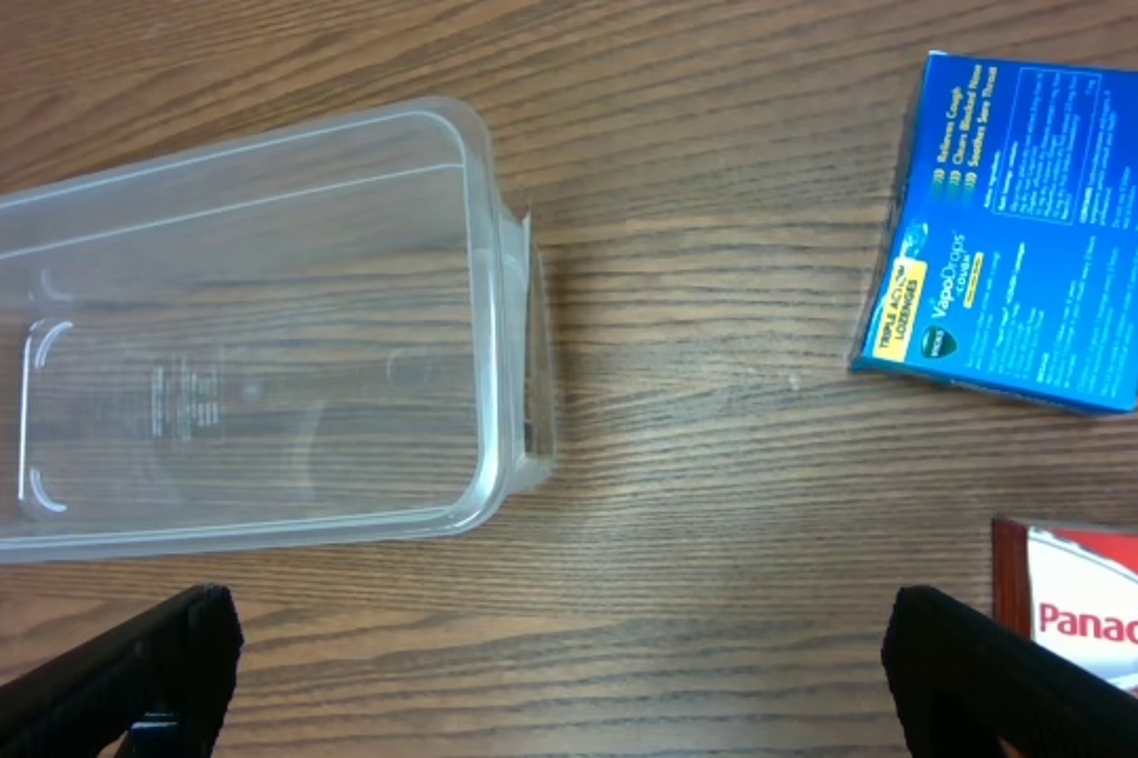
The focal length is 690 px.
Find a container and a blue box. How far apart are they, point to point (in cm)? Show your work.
Container: pixel (218, 337), depth: about 34.1 cm
Blue box: pixel (1048, 148), depth: about 22.5 cm
Offset in the image plane: about 33.7 cm
Depth offset = 34.1 - 22.5 = 11.6 cm
Straight-line distance = sqrt(offset in the image plane^2 + depth offset^2) = sqrt(33.7^2 + 11.6^2) = 35.6 cm
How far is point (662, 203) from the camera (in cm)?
29.0
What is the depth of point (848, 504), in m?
0.255
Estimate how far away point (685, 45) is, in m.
0.297
